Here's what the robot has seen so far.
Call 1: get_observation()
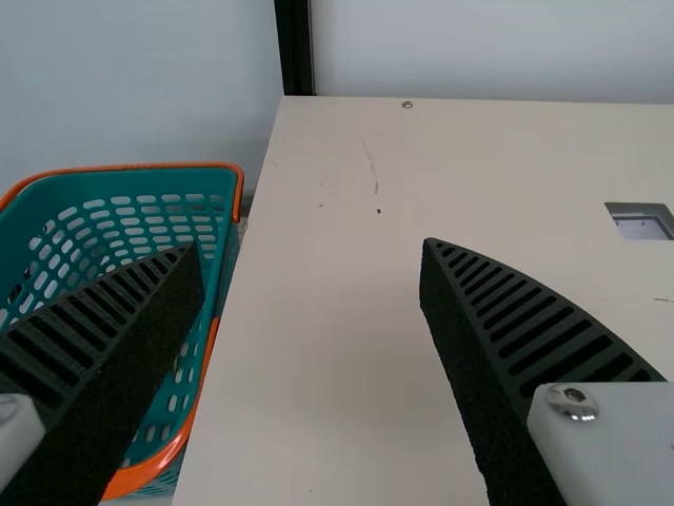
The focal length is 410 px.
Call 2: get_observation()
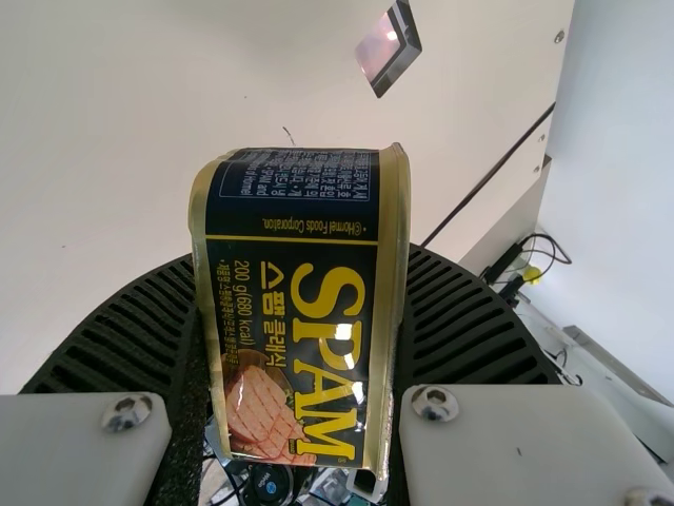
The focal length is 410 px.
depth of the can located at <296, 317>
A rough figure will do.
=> 4 in
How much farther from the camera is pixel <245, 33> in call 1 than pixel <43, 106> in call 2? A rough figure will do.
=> 15 in
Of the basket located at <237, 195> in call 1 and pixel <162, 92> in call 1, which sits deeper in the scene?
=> Pixel <162, 92> in call 1
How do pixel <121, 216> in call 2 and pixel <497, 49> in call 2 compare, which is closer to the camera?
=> Pixel <121, 216> in call 2
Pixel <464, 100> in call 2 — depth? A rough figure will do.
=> 16 in
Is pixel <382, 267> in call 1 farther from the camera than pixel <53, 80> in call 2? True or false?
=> True
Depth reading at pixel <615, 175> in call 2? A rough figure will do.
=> 29 in
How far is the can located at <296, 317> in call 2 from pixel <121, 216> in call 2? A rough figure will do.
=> 7 in
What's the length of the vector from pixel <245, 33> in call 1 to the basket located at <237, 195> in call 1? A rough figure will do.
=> 9 in
